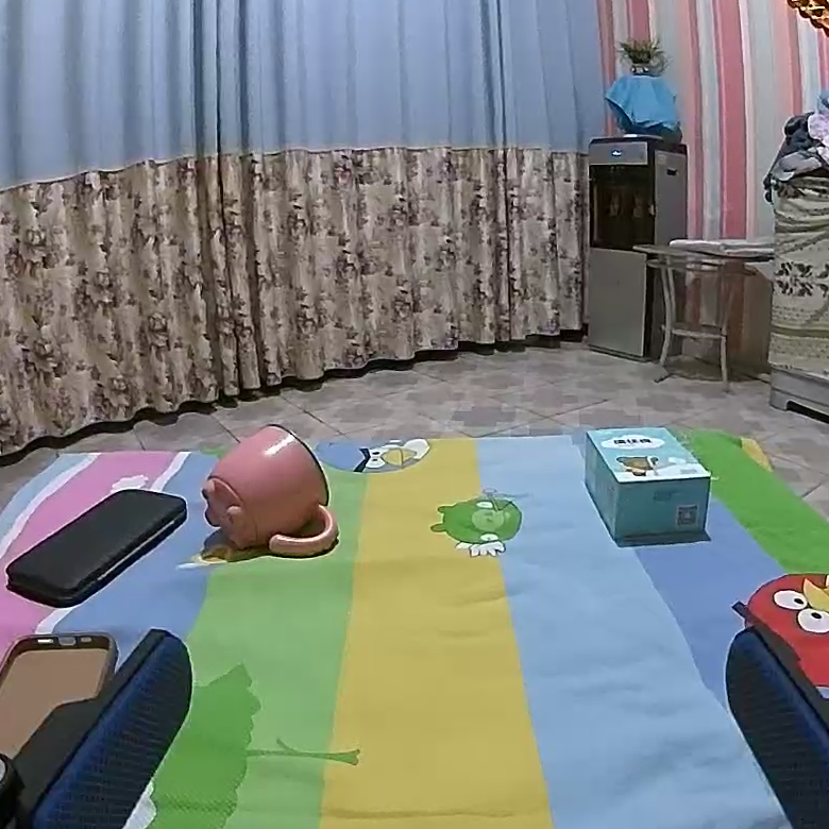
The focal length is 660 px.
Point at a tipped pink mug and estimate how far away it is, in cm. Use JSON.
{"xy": [270, 494], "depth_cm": 44.5}
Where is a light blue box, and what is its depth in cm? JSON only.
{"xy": [644, 484], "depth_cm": 44.2}
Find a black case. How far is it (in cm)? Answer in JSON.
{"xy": [100, 547], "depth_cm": 42.8}
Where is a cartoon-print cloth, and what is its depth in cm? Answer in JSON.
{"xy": [435, 733], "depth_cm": 28.9}
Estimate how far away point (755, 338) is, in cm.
256.3
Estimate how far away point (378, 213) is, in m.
2.577
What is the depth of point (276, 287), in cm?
242.6
